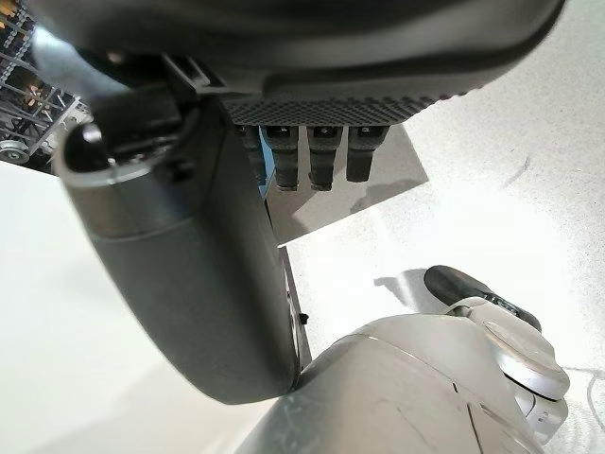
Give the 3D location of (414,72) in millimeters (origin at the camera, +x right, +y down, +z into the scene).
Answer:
(22, -32, 55)

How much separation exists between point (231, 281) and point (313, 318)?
69.6 cm

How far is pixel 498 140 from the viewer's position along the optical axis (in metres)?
0.614

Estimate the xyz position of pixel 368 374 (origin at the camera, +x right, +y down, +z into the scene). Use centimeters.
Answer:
(2.5, 5.2, 10.7)

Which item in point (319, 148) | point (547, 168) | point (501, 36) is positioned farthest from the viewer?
point (547, 168)

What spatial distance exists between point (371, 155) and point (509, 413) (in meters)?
0.137

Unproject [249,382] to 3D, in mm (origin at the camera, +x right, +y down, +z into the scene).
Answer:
(-15, 42, 83)

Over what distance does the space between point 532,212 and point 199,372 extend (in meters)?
0.693

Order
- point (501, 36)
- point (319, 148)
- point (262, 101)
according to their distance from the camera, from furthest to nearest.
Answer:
point (319, 148), point (262, 101), point (501, 36)

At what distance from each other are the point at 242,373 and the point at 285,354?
1.3 centimetres

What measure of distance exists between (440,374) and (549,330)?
57.5 centimetres

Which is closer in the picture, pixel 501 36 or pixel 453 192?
pixel 501 36

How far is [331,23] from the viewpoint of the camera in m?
0.043

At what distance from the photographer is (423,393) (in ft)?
0.359

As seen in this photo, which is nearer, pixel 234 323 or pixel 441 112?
pixel 234 323

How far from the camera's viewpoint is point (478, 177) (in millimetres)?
616

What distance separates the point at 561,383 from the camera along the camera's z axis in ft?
0.736

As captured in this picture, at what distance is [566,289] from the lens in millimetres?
523

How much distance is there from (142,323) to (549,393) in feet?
0.974

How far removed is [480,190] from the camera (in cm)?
61.0

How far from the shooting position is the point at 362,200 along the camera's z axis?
2.429 feet

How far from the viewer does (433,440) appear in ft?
0.299

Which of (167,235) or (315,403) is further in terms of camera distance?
(315,403)
